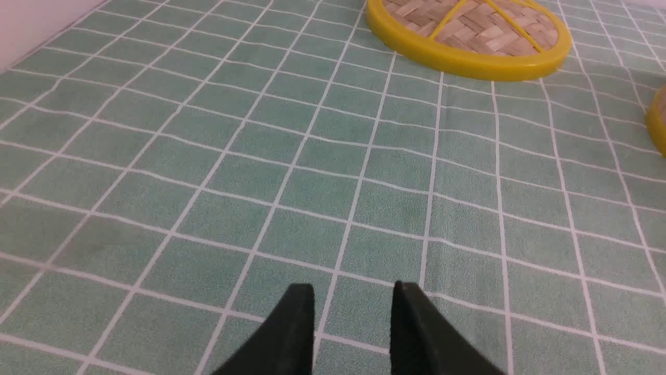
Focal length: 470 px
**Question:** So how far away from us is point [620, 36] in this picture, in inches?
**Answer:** About 22.0 inches

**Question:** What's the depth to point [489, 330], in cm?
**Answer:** About 24.8 centimetres

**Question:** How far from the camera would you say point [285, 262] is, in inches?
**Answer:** About 10.4 inches

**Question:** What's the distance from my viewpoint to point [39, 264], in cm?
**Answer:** About 24.4 centimetres

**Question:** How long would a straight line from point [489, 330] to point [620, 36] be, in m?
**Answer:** About 0.479 metres

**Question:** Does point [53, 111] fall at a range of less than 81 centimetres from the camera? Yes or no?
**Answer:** Yes

